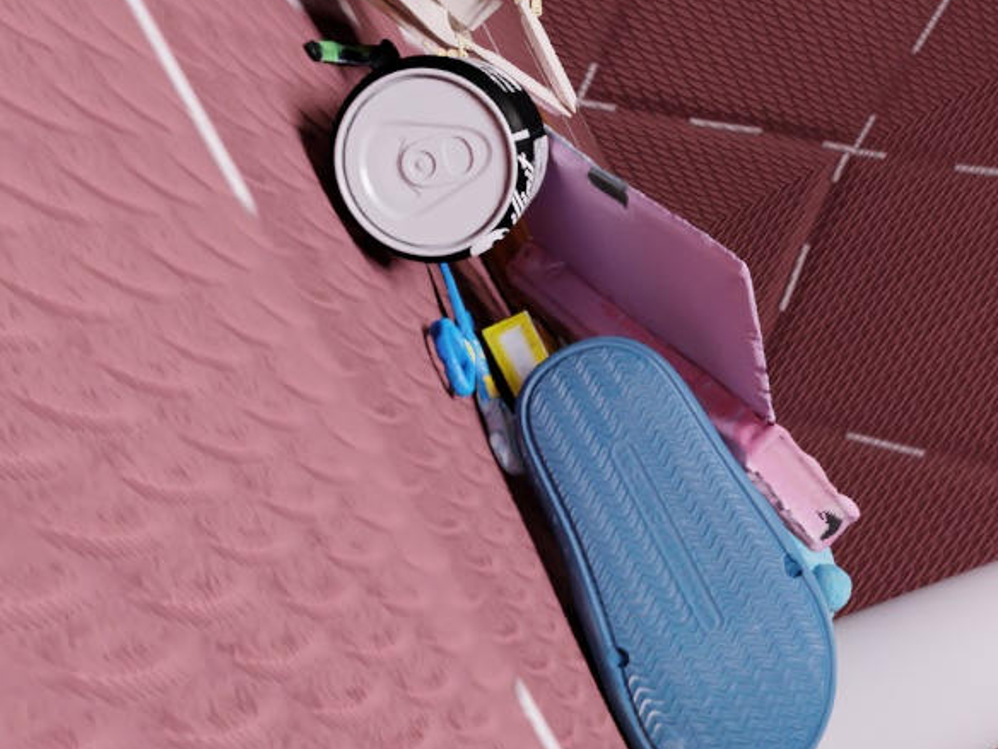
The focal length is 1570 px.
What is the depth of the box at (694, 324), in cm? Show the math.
Opposite edges: (522, 221), (858, 512)
Actual size across the view ≈ 21.6 cm
Size in pixels = sqrt((858 - 522)^2 + (512 - 221)^2) = 444 px
Depth = focal length * actual size / size in pixels = 1570 * 21.6 / 444 = 76.4 cm
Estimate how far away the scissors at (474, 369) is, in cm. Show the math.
Opposite edges: (435, 265), (518, 475)
Actual size across the view ≈ 10.2 cm
Size in pixels = sqrt((518 - 435)^2 + (475 - 265)^2) = 226 px
Depth = focal length * actual size / size in pixels = 1570 * 10.2 / 226 = 70.9 cm
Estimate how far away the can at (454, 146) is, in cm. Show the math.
Opposite edges: (331, 158), (547, 158)
Actual size across the view ≈ 9.2 cm
Size in pixels = 547 - 331 = 216 px
Depth = focal length * actual size / size in pixels = 1570 * 9.2 / 216 = 66.9 cm
